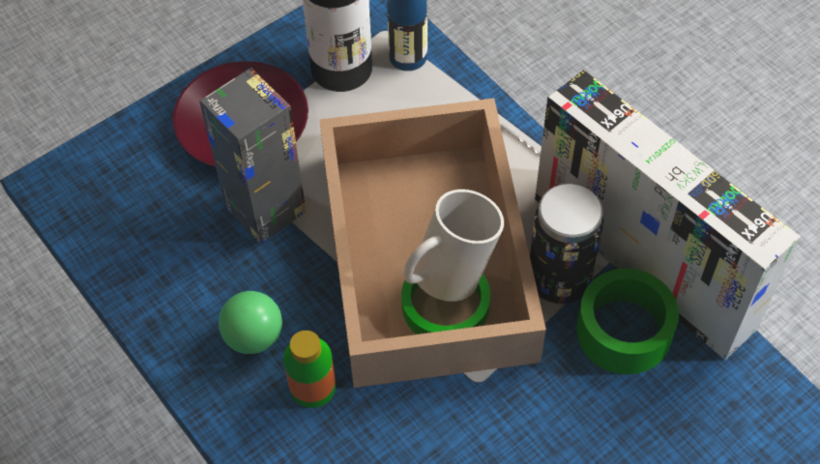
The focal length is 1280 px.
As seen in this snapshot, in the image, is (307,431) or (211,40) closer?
(307,431)

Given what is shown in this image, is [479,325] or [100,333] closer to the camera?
[479,325]

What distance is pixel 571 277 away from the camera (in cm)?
134.6

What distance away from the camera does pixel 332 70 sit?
5.004ft

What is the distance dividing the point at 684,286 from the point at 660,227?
3.05 inches

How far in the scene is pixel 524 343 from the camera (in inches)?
51.89

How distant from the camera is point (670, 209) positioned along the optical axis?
1.261m

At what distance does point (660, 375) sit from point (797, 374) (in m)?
0.144

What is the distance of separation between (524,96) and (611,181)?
124.5cm

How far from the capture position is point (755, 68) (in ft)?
8.435

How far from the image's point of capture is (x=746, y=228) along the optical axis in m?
1.223

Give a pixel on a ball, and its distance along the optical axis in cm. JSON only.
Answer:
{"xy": [249, 322], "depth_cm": 132.2}

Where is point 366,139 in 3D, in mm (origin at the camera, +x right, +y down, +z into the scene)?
(-49, -106, 1466)

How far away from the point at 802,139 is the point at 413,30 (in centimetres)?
122.4

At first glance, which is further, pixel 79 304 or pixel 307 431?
pixel 79 304

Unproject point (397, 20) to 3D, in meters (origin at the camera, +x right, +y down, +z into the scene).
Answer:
(-0.014, -0.248, 1.501)

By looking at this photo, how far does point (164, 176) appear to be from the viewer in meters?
1.497

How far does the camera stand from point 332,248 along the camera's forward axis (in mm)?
1440
